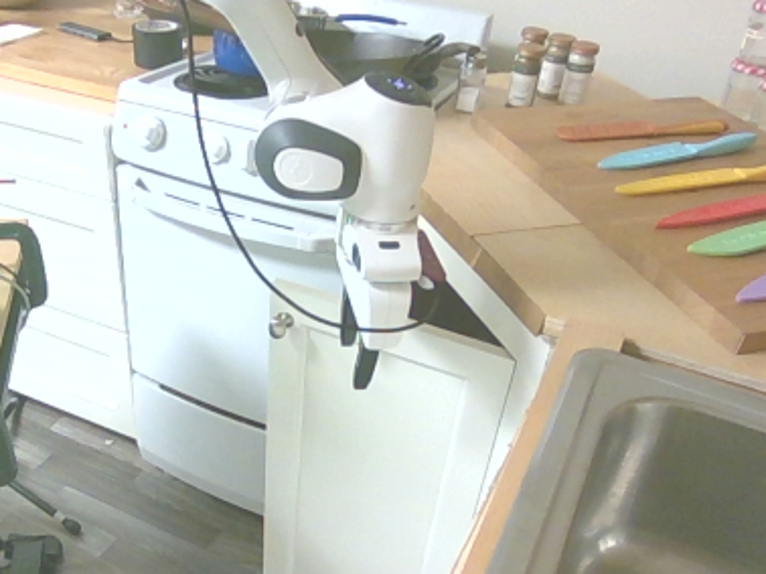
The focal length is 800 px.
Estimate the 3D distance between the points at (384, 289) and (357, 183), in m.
0.109
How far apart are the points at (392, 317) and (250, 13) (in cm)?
34.0
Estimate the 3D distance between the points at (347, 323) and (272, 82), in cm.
29.9
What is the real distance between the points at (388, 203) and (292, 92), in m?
0.154
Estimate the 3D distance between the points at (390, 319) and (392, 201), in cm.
11.9
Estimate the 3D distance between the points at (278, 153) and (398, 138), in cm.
11.6
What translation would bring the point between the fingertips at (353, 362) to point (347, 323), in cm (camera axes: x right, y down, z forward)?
-0.7, -4.8, 0.7
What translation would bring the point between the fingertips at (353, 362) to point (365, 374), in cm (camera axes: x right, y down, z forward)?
1.0, 1.5, -4.8
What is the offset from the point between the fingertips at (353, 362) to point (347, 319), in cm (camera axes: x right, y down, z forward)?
-0.7, -5.3, 0.3
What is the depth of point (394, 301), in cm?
82.0
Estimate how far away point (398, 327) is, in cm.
83.6
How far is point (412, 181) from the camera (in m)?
0.799
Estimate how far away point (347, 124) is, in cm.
77.0
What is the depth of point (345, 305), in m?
0.979
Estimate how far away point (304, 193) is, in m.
0.796
